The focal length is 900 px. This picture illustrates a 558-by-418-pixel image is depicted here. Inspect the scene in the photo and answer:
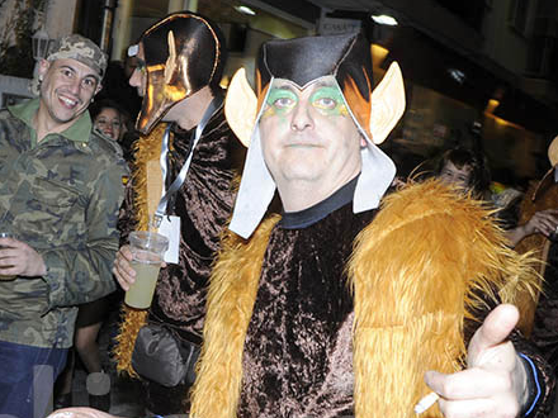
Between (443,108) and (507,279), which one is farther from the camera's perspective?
(443,108)

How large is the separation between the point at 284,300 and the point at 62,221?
1828 mm

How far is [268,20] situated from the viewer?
15123 mm

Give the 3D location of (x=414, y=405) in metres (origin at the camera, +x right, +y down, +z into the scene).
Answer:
(0.28, 0.41, 1.88)

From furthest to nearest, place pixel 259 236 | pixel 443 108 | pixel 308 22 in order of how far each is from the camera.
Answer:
1. pixel 443 108
2. pixel 308 22
3. pixel 259 236

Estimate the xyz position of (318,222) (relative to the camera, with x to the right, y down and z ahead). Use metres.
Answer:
(0.09, 0.03, 2.08)

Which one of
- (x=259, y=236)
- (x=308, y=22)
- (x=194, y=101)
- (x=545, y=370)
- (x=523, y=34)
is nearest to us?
(x=545, y=370)

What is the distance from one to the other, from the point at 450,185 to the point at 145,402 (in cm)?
188

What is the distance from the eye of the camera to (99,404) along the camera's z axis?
578 cm

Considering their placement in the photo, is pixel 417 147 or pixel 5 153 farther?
pixel 417 147

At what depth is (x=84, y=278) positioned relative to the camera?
3615 millimetres

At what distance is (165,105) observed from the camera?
3.56 m

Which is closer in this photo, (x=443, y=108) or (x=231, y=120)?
(x=231, y=120)

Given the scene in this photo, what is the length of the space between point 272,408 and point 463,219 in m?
0.60

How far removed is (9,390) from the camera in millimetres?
3488

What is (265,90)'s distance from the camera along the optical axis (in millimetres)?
2173

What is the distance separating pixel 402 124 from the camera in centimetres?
1845

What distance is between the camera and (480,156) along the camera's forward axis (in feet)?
21.0

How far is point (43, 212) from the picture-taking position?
362 cm

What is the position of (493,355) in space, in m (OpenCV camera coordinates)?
(0.37, 0.26, 1.59)

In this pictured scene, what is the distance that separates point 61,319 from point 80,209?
0.47m

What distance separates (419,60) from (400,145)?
3.17 metres

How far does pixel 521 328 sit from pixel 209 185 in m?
2.00
